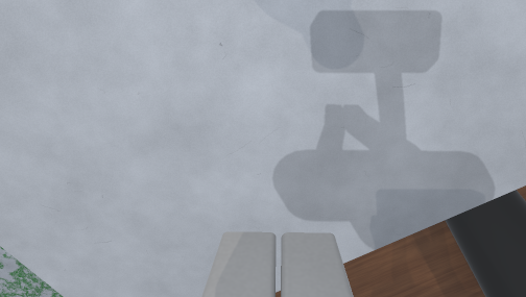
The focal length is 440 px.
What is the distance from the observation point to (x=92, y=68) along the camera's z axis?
27.5cm

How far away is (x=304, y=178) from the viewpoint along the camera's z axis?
312 millimetres

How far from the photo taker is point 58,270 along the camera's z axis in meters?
0.36

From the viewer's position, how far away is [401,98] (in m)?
0.28

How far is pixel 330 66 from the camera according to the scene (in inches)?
10.65

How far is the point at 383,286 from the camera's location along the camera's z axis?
0.56m
